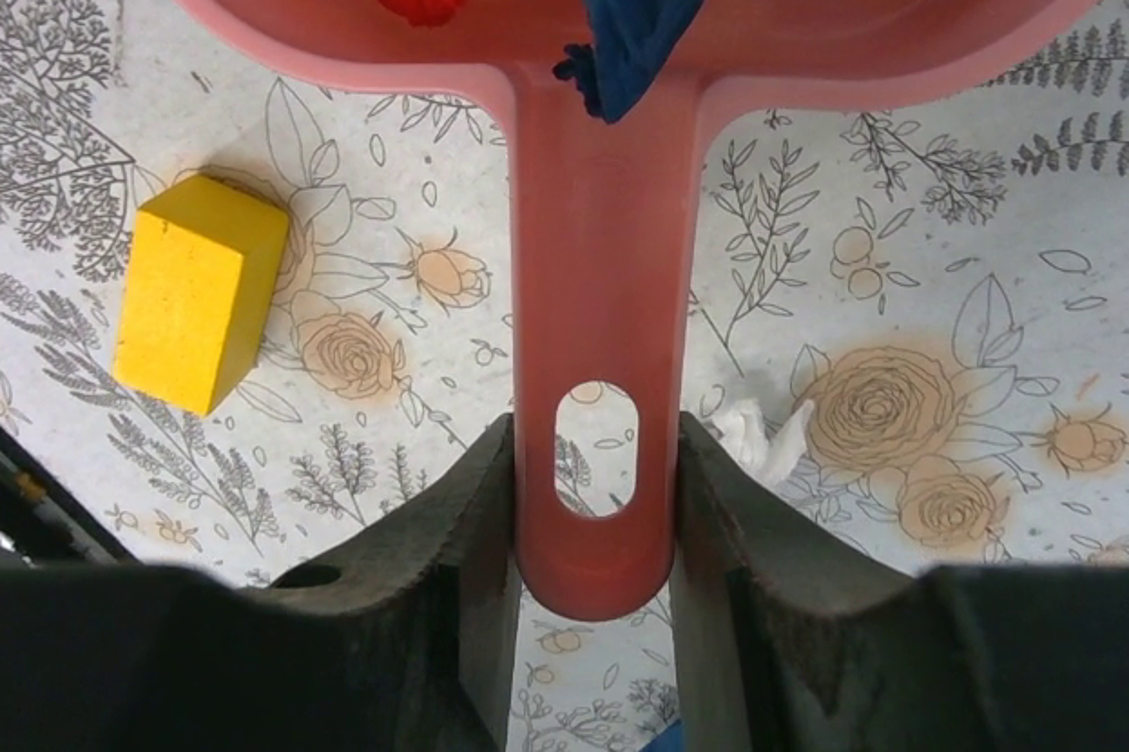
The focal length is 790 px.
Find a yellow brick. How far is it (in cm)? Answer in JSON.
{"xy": [211, 234], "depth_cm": 17.3}
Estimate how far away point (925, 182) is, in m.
0.177
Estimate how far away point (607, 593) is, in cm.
12.5
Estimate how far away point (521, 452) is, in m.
0.120
